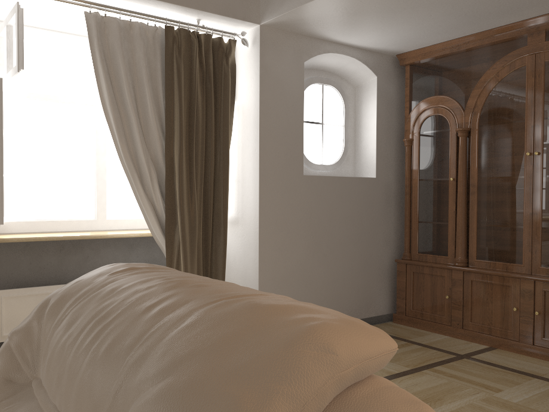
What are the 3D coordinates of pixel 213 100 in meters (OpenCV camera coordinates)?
(-0.42, -0.73, 3.69)

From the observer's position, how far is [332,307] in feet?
13.9

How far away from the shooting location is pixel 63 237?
361cm

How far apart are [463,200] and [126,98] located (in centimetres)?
258

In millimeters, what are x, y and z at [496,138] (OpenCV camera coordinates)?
(1613, -489, 3897)

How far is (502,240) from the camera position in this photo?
3.85 m

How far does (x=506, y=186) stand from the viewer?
151 inches

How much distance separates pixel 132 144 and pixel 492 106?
2589 millimetres

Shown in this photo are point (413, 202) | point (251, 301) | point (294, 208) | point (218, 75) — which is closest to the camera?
point (251, 301)

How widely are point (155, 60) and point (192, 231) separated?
1.16 metres

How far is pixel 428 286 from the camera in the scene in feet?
14.2

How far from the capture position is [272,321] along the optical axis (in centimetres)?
80

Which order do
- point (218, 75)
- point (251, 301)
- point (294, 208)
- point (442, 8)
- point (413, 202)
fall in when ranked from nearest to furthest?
point (251, 301), point (442, 8), point (218, 75), point (294, 208), point (413, 202)

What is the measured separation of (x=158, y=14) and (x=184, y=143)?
89cm

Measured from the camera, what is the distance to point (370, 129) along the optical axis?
4576mm

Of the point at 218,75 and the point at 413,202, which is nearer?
the point at 218,75

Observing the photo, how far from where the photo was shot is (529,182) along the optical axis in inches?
146

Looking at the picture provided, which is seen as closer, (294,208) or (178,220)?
(178,220)

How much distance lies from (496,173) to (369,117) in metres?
1.18

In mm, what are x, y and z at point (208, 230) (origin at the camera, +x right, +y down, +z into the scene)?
(-461, 174, 3703)

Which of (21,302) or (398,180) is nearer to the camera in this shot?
(21,302)

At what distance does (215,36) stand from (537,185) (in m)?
2.56

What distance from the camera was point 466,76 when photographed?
4.09m
